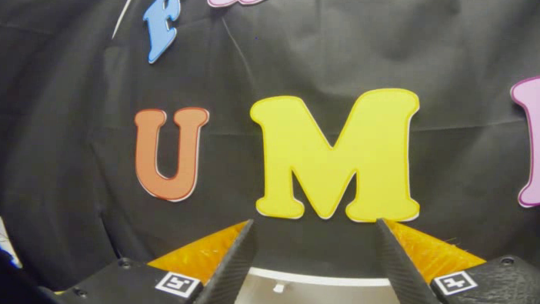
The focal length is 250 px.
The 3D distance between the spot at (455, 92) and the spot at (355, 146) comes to 23.8 cm.
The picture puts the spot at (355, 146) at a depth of 45.5 cm.
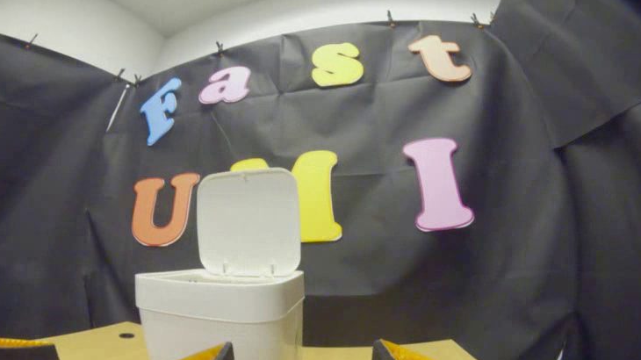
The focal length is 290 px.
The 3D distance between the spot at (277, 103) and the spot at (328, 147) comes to 29.9 cm.
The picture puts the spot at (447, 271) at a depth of 67.3 cm.
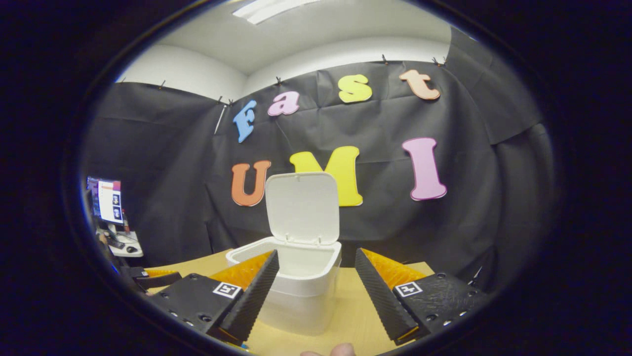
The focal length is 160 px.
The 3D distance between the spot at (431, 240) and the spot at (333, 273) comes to 57.2 cm.
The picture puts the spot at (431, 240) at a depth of 52.6 cm.
